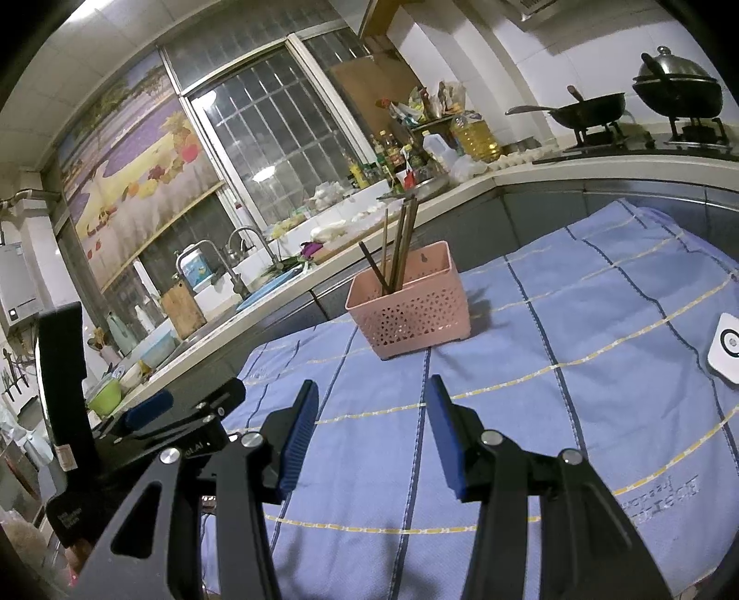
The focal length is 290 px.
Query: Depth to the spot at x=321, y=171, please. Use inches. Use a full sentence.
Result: The spot at x=321, y=171 is at a depth of 57.2 in.
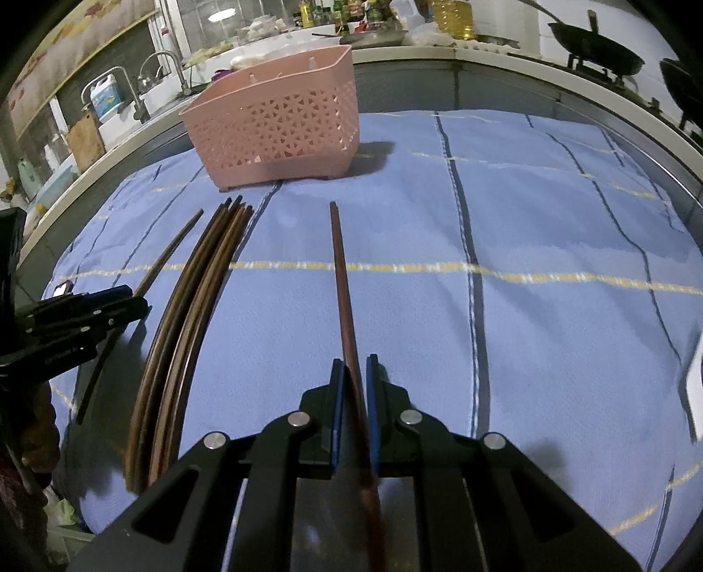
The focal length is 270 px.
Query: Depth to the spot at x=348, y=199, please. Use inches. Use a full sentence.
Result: The spot at x=348, y=199 is at a depth of 8.0 in.
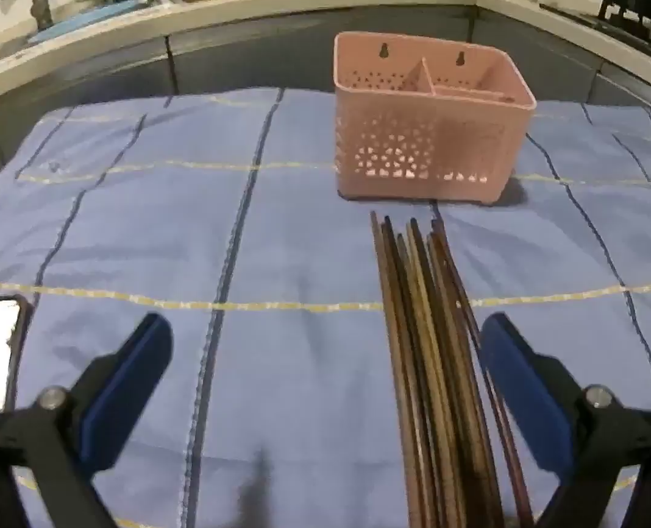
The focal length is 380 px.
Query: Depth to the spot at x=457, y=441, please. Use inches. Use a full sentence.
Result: The spot at x=457, y=441 is at a depth of 7.6 in.
